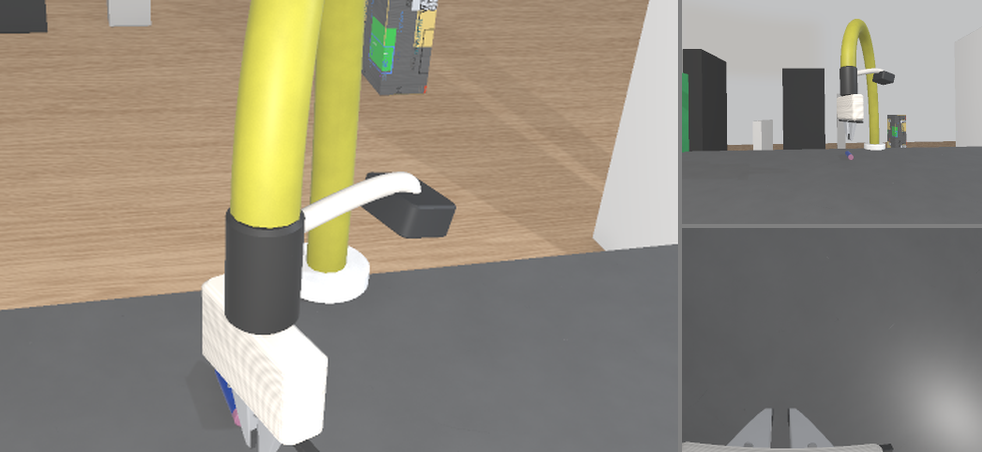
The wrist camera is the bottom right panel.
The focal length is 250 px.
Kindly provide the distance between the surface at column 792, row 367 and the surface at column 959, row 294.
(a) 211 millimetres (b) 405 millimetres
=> a
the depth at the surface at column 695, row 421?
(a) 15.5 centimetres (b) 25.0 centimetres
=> b
